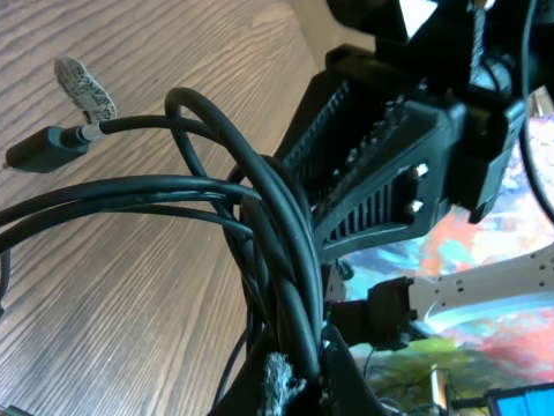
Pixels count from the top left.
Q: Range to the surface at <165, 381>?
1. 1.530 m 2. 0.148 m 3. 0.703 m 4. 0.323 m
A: 4. 0.323 m
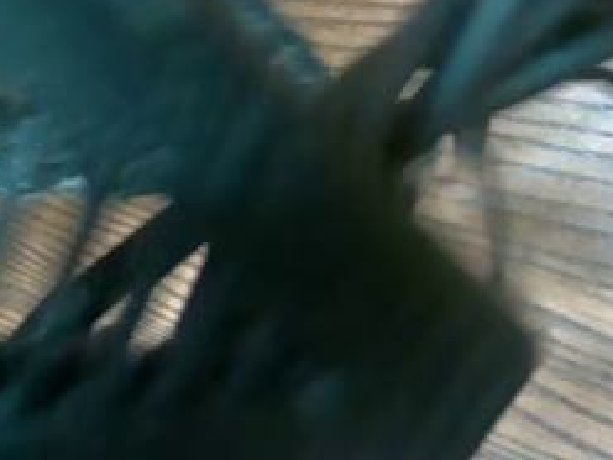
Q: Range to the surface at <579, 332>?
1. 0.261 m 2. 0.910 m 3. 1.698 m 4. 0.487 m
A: 1. 0.261 m
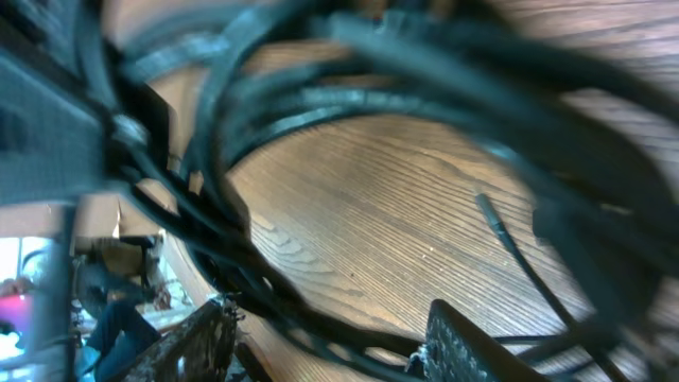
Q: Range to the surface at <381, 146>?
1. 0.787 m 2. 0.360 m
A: 2. 0.360 m
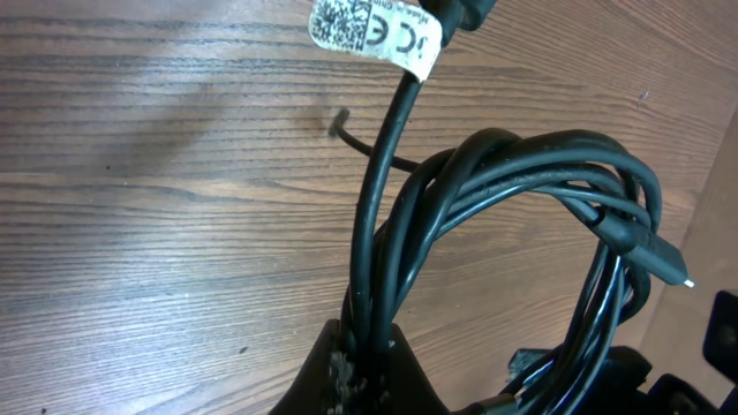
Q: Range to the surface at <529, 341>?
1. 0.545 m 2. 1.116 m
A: 1. 0.545 m
